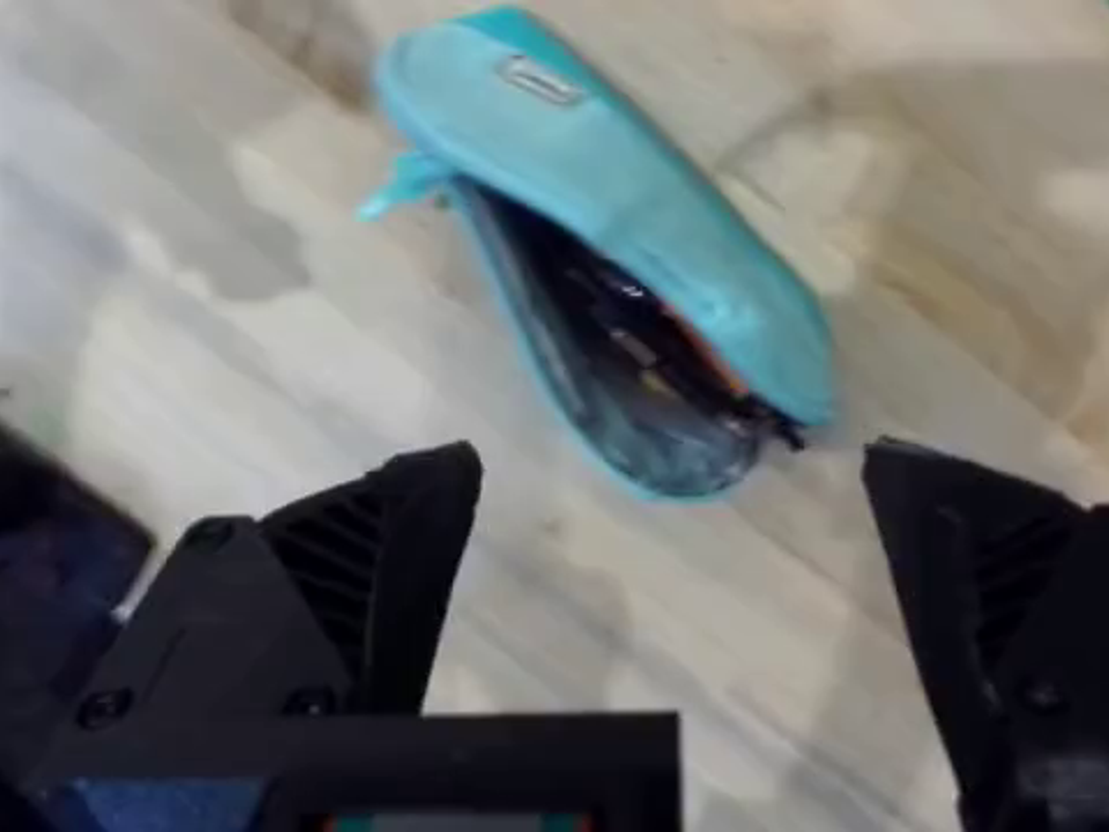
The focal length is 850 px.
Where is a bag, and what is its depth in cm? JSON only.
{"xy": [664, 280], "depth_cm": 31.6}
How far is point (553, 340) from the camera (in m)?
0.34
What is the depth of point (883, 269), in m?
0.39
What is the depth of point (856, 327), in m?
0.40
